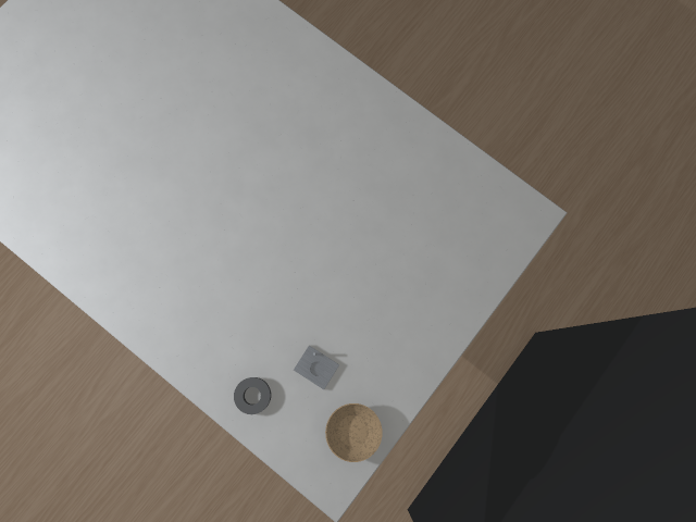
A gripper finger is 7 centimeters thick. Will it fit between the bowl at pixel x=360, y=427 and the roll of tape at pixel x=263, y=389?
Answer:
yes
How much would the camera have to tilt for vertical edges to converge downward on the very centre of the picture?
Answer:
about 10 degrees
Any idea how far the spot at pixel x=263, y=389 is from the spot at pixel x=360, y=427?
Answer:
about 19 centimeters
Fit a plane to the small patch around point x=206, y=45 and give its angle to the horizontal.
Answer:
about 0 degrees
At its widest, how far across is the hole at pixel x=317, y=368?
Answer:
about 3 centimeters
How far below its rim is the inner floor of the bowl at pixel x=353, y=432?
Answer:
about 3 centimeters
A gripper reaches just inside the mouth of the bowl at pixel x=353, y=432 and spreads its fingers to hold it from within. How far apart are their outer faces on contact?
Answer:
about 10 centimeters
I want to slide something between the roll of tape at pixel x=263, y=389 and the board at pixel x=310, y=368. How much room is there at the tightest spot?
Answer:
about 5 centimeters
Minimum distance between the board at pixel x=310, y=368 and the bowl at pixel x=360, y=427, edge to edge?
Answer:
about 5 centimeters
